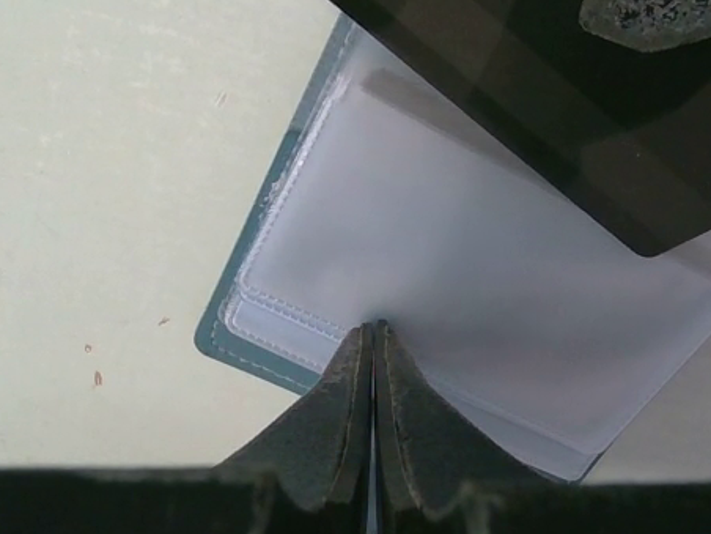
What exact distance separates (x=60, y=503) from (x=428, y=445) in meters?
0.056

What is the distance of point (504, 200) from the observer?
13.3cm

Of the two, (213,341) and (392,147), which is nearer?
(392,147)

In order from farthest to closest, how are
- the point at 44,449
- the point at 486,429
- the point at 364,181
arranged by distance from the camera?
the point at 44,449 > the point at 486,429 > the point at 364,181

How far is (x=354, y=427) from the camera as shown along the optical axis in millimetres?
91

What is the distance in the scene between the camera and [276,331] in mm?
152

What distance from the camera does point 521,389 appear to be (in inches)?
6.06

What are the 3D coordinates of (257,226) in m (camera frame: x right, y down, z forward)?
(-0.021, -0.009, 0.146)

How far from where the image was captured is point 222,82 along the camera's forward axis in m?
0.136

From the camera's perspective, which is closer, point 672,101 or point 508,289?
point 672,101

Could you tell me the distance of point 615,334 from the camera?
0.147 meters

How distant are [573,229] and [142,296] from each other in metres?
0.097

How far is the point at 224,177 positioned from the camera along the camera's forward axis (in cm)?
14.5

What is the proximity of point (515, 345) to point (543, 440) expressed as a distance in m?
0.029

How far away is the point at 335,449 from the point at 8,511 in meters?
0.052

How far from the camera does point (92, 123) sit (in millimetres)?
141

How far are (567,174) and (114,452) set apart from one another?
0.134 metres

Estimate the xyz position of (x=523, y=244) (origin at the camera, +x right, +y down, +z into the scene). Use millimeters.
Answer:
(34, -4, 138)

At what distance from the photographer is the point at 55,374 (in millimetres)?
169

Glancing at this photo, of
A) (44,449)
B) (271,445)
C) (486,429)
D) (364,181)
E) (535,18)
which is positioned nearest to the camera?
(271,445)

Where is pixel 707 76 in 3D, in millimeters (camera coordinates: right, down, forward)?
(60, -32, 113)

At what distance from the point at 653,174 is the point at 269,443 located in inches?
3.38

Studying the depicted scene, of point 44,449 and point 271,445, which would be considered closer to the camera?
point 271,445
